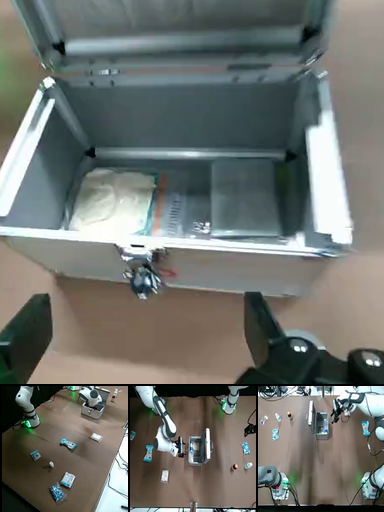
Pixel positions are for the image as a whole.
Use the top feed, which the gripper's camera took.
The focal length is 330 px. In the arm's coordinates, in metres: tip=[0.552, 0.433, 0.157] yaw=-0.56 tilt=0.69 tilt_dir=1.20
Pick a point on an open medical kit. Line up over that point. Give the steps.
Open medical kit: at (257, 268)
Spot straight below the gripper: (187, 337)
Gap right in the image ≈ 0.059 m
Gap up in the image ≈ 0.032 m
Image right, in the arm's axes = (cos(yaw), sin(yaw)) = (cos(-0.56), sin(-0.56)) = (0.847, -0.531)
Image up, in the arm's axes = (-sin(yaw), cos(yaw)) = (0.531, 0.847)
Move = gap right × image right + gap up × image up = 0.059 × (0.847, -0.531) + 0.032 × (0.531, 0.847) = (0.067, -0.004) m
New position = tip + move = (0.552, 0.433) + (0.067, -0.004) = (0.619, 0.429) m
Length of the move = √(0.067² + (-0.004)²) = 0.067 m
Lined up before the move (within 0.02 m)? 0.067 ≥ 0.02, so no
